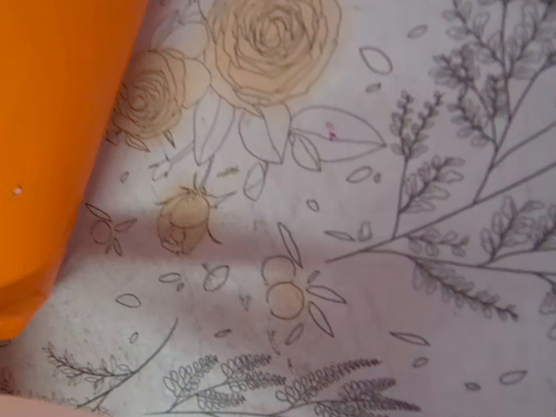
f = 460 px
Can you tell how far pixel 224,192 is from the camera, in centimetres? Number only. 13.7
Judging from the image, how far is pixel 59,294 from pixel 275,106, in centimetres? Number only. 9.1
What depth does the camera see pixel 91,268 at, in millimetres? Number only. 143
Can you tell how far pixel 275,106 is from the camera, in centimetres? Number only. 13.7
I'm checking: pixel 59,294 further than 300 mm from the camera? No.
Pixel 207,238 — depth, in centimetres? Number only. 13.7
